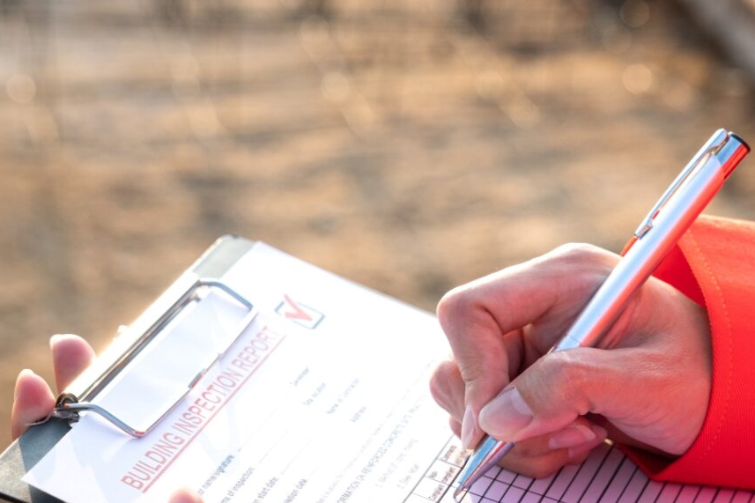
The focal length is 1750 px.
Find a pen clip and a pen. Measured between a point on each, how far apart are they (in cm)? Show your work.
Pen clip: at (681, 178), depth: about 49.0 cm
Pen: at (635, 264), depth: about 49.0 cm
Gap across the image: about 2.7 cm
Depth gap = 49.0 - 49.0 = 0.0 cm
Straight-line distance = sqrt(gap across the image^2 + depth gap^2) = sqrt(2.7^2 + 0.0^2) = 2.7 cm
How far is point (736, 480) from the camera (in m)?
0.496
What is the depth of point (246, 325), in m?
0.532
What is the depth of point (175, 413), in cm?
50.4
